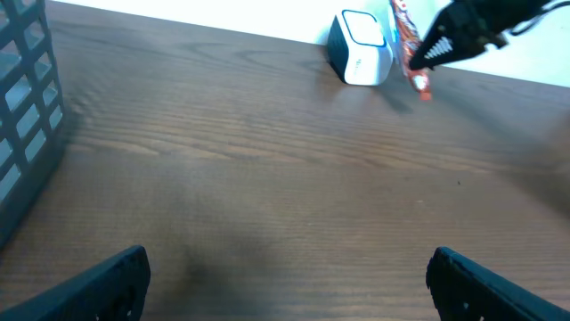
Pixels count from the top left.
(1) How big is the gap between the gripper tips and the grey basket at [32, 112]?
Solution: 8.6 in
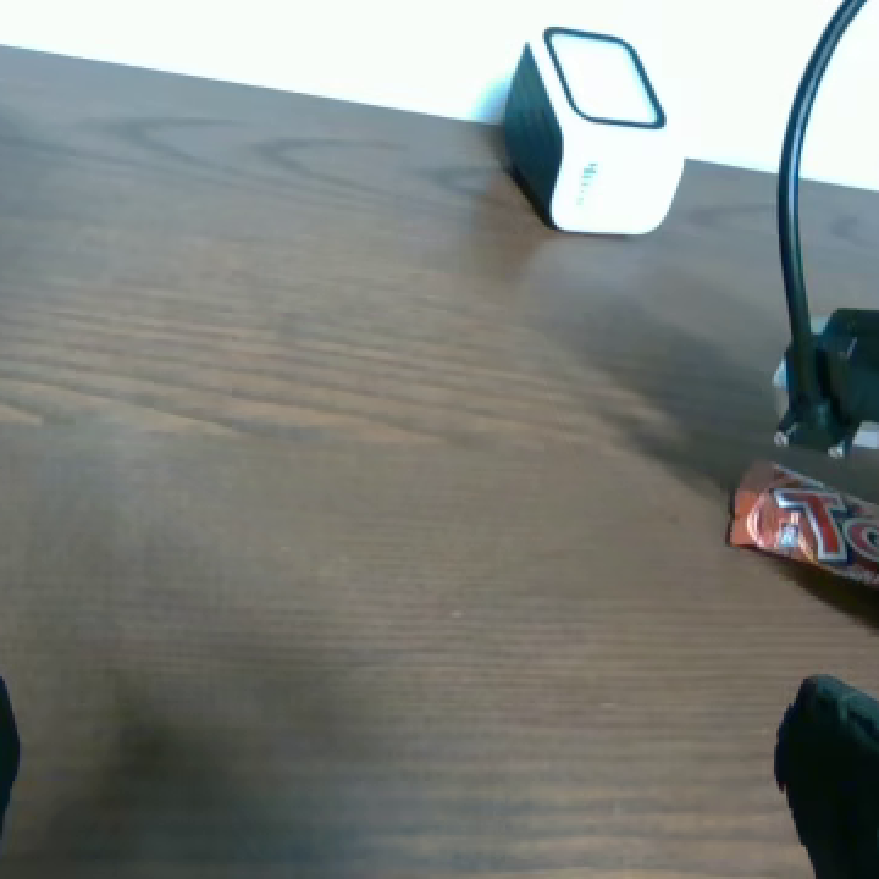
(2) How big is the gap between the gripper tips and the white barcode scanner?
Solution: 17.3 in
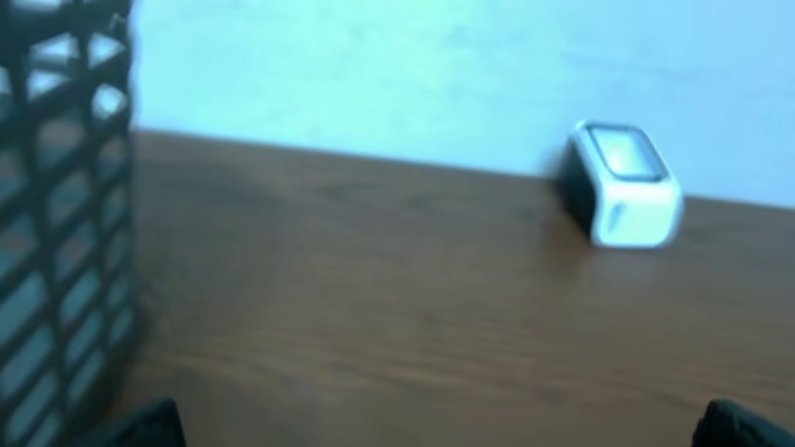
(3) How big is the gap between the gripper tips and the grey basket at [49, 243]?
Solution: 6.5 in
